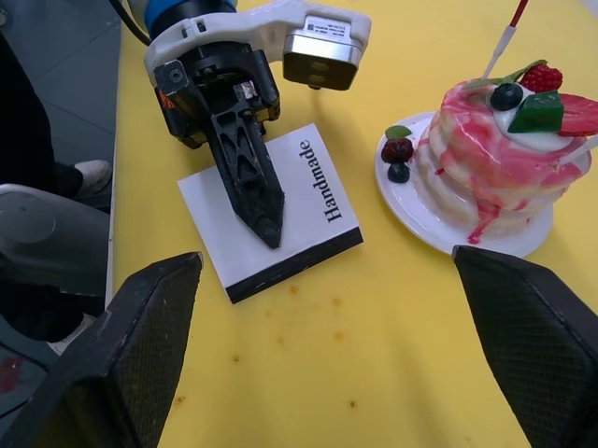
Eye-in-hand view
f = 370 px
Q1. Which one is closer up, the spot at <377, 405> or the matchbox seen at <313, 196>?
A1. The spot at <377, 405>, I think.

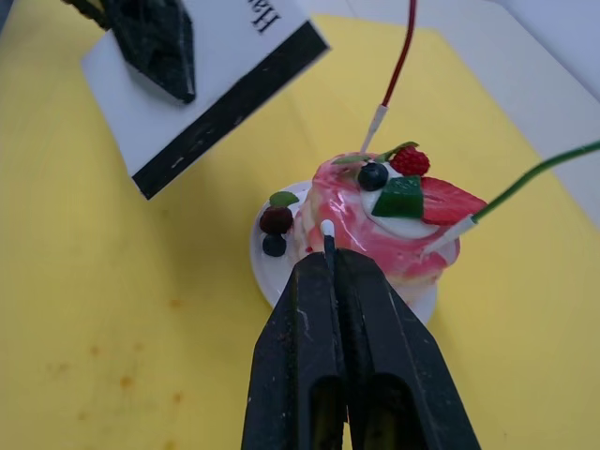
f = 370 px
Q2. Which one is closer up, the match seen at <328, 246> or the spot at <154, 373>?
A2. The match seen at <328, 246>, I think.

